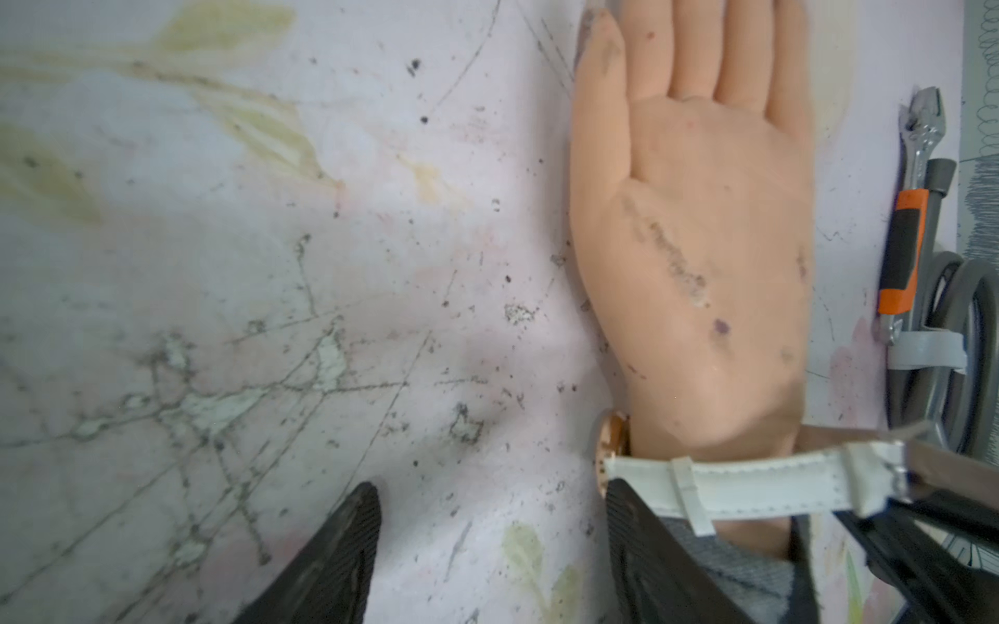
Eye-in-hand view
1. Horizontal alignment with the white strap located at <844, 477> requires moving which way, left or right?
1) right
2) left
1
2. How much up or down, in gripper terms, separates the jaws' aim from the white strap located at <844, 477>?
Up: 8 mm.
